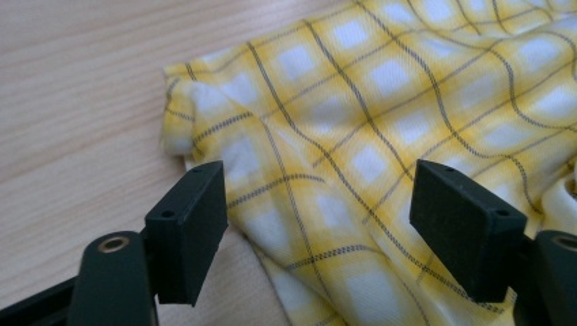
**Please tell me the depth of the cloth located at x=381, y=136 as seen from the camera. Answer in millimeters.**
~141 millimeters

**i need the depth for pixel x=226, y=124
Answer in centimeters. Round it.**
~12 centimeters

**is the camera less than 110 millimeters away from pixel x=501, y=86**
No

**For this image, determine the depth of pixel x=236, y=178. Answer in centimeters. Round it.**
~11 centimeters

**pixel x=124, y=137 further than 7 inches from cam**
No

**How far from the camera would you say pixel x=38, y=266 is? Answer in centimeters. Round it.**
~11 centimeters

